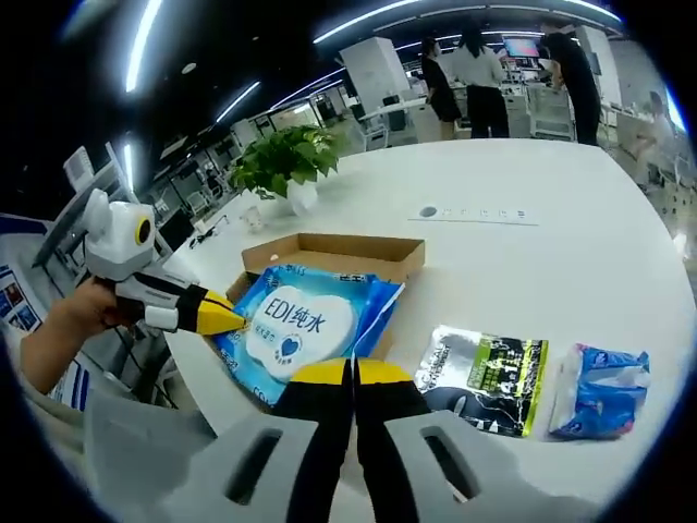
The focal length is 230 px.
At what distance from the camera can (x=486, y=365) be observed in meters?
0.213

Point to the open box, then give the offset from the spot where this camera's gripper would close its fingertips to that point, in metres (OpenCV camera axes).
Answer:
(327,256), offset (-0.057, -0.058, 0.342)

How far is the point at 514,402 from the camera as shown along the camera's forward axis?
16.3 cm

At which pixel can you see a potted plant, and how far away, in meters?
(285, 163), 0.636 meters

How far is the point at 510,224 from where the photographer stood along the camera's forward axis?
0.360 metres

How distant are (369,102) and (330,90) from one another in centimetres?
105.4

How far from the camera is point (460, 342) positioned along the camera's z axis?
0.252 meters

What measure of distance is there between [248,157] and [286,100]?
5.633 m

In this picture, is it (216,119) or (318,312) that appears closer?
(318,312)

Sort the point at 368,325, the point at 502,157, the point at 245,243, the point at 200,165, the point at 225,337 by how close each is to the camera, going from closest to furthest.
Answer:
1. the point at 368,325
2. the point at 225,337
3. the point at 502,157
4. the point at 245,243
5. the point at 200,165

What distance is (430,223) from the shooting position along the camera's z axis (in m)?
0.459

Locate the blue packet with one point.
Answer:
(599, 387)

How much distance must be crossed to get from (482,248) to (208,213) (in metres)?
6.267

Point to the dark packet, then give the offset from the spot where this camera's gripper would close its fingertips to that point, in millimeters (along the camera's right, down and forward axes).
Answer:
(485,371), offset (146, 76, 81)

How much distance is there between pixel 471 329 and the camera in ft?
0.852

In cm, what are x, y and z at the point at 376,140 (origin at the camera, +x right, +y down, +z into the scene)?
(34.5, -151.7, 267.7)

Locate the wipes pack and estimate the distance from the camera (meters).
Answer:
(300,327), 0.151 meters

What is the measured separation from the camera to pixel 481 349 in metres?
0.232

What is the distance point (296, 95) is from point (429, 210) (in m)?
5.894

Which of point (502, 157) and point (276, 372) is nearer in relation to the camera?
point (276, 372)

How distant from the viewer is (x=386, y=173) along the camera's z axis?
30.19 inches

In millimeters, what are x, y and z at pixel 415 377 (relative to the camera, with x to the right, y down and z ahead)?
(80, 145, 243)
